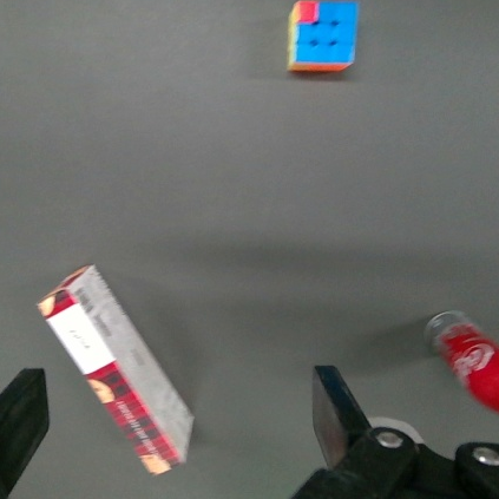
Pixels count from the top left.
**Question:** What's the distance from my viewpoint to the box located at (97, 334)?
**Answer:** 48.3cm

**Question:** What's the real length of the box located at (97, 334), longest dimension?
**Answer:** 23.9cm

